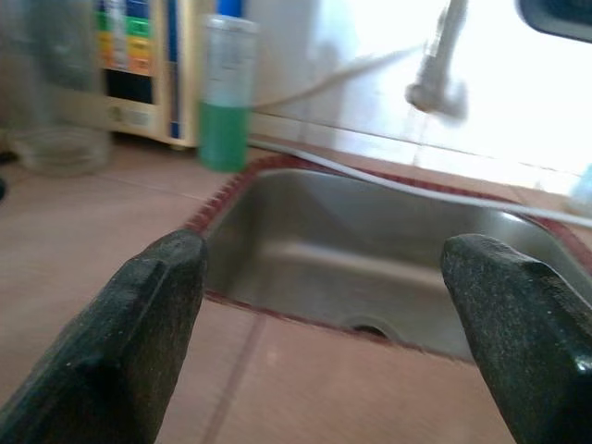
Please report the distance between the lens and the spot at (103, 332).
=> Approximately 59 millimetres
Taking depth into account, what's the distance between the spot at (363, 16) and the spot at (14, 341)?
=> Approximately 552 millimetres
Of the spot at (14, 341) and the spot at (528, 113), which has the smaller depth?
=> The spot at (14, 341)
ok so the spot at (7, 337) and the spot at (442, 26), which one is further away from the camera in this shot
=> The spot at (442, 26)
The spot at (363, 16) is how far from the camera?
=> Approximately 537 millimetres
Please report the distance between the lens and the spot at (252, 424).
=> Approximately 190 millimetres
